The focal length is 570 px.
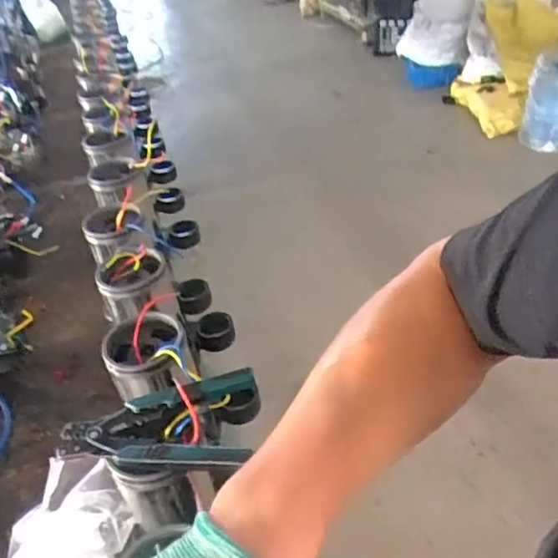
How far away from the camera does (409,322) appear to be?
37.0cm

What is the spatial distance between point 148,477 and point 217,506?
20.6 cm

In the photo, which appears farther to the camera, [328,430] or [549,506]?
[549,506]

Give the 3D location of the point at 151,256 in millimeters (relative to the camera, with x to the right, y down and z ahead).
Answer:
(-167, -30, 741)

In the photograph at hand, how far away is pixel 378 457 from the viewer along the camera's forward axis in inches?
13.74

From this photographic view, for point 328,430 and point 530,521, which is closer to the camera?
point 328,430

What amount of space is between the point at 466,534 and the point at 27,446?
1131 mm

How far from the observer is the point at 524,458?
1.459 meters

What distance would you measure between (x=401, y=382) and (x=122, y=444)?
0.885 ft

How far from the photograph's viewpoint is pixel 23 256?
3.386 ft

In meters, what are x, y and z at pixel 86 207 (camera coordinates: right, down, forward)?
(-0.449, -0.167, 1.321)

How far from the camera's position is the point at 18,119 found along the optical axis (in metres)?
1.481

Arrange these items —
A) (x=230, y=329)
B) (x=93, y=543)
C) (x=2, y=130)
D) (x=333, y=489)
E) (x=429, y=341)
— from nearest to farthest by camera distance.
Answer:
(x=333, y=489)
(x=429, y=341)
(x=93, y=543)
(x=230, y=329)
(x=2, y=130)

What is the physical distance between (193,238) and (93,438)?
0.578 m

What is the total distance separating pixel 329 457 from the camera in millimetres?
325

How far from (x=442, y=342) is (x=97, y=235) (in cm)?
55.9

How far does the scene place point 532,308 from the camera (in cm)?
33.2

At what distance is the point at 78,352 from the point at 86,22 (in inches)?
48.97

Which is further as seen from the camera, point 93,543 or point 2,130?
point 2,130

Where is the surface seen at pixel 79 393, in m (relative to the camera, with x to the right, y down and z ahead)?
(-0.277, 0.159, 0.788)

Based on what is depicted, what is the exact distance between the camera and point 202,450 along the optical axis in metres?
0.483

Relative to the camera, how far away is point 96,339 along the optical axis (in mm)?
940

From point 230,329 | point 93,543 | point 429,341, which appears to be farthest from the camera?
point 230,329
